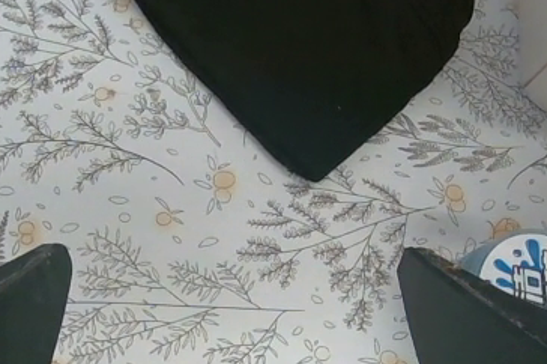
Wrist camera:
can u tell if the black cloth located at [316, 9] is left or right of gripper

Right.

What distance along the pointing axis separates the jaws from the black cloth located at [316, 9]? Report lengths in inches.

9.5 inches.

